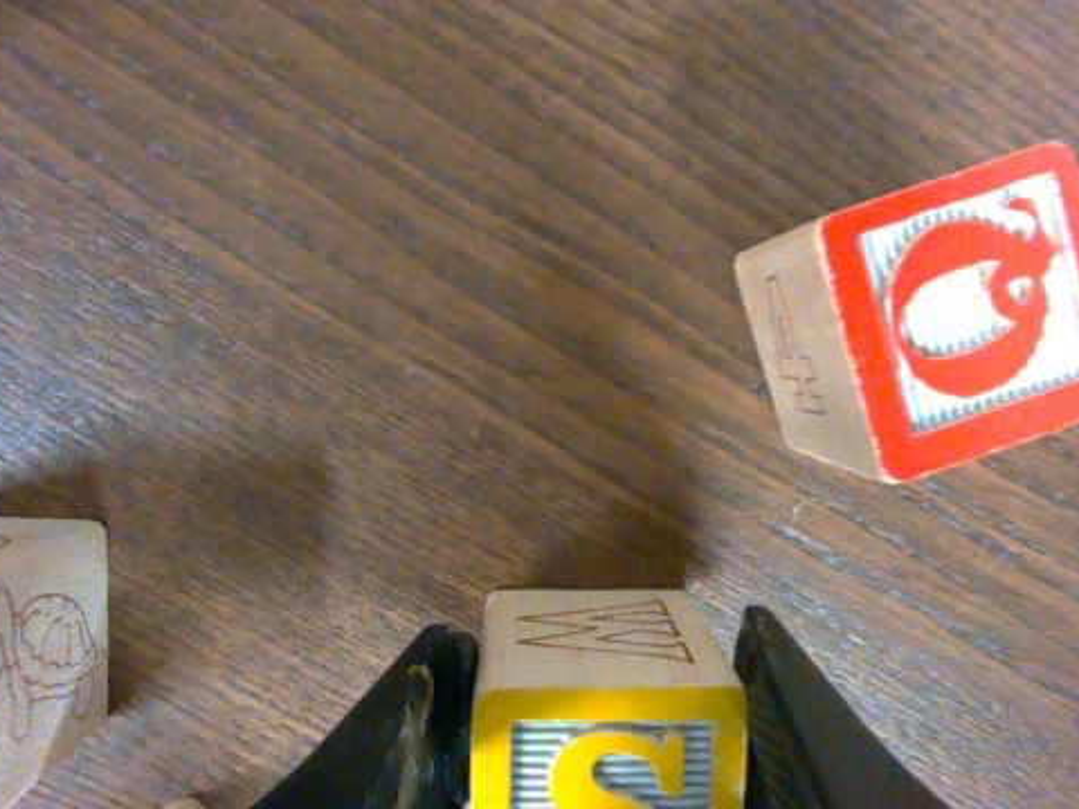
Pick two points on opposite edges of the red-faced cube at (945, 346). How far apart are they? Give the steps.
Actual size ≈ 3.0 cm
Edge pixels: (896, 194), (981, 455)
Size in pixels = √((981 - 896)² + (455 - 194)²) = 274 px
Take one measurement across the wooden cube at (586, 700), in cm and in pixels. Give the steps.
Actual size ≈ 2.7 cm
Edge pixels: (475, 700), (742, 700)
Size in pixels = 742 - 475 = 267 px
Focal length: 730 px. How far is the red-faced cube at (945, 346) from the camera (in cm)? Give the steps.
Depth = focal length · actual size / size in pixels = 730 · 3.0 / 274 = 8.0 cm
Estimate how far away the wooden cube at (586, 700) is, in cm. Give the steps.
Depth = focal length · actual size / size in pixels = 730 · 2.7 / 267 = 7.4 cm
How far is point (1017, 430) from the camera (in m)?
0.081
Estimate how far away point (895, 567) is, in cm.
11.6
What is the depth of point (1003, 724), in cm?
11.9
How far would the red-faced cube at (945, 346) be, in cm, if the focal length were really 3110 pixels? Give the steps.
Depth = focal length · actual size / size in pixels = 3110 · 3.0 / 274 = 34.1 cm
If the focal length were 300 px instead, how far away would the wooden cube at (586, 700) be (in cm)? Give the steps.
Depth = focal length · actual size / size in pixels = 300 · 2.7 / 267 = 3.0 cm
